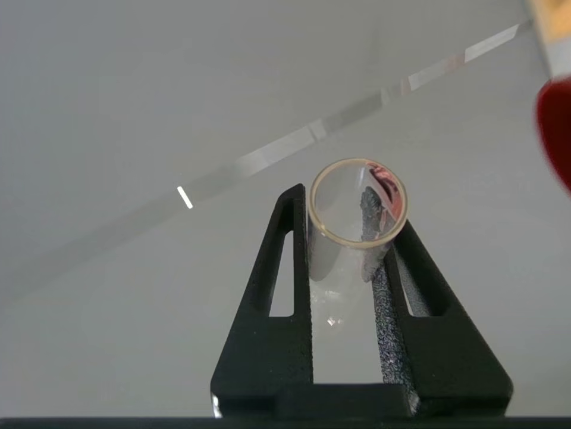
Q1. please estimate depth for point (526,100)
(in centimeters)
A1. 36.1 cm.

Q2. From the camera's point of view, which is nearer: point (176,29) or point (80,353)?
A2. Point (176,29).

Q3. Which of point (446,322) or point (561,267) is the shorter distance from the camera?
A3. Point (446,322).

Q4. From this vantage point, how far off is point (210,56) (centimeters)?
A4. 37.7 cm.

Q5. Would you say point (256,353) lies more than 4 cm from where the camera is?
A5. Yes.

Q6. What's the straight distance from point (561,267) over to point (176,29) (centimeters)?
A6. 47.9 cm.

